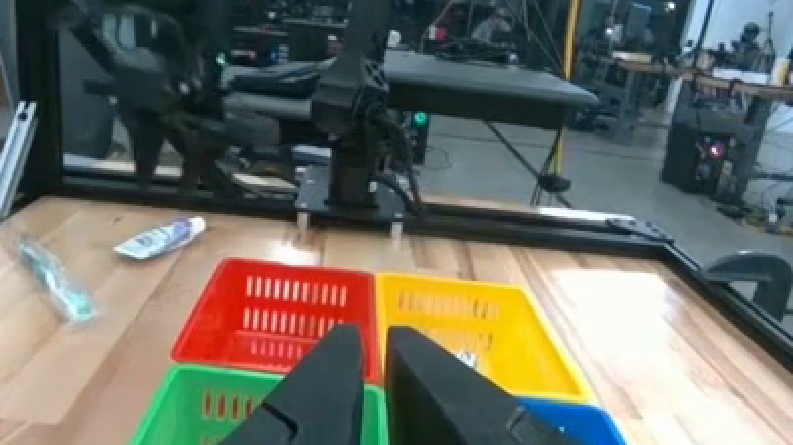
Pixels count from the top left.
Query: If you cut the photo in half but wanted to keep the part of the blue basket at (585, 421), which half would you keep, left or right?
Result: Right.
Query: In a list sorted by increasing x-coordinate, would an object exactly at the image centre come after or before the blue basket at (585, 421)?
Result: Before.
